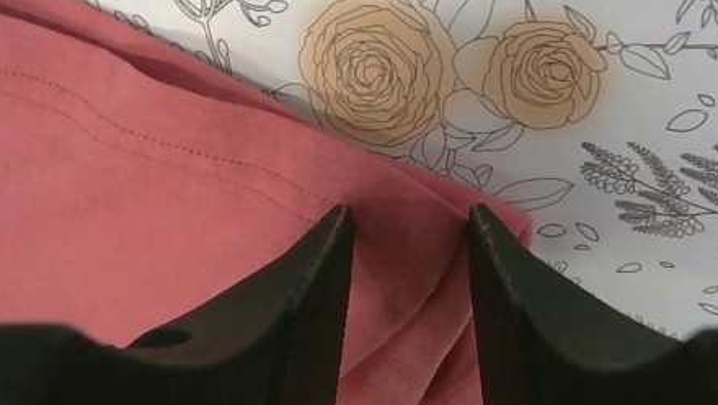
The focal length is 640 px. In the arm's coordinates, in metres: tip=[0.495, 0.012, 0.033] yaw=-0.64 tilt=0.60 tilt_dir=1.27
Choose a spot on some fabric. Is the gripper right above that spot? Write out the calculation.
Fabric: pixel (93, 182)
Spot straight below the gripper: (412, 213)
Error right in the image ≈ -0.090 m
Error up in the image ≈ -0.001 m
Image right, in the arm's axes = (cos(yaw), sin(yaw)) = (cos(-0.64), sin(-0.64)) = (0.802, -0.597)
Image up, in the arm's axes = (-sin(yaw), cos(yaw)) = (0.597, 0.802)
Move = error right × image right + error up × image up = -0.090 × (0.802, -0.597) + (-0.001) × (0.597, 0.802) = (-0.073, 0.053) m
Goal = tip + move = (0.495, 0.012) + (-0.073, 0.053) = (0.422, 0.065) m
Length of the move = √((-0.073)² + 0.053²) = 0.090 m
Lined up (within 0.02 m)? 0.090 ≥ 0.02, so no
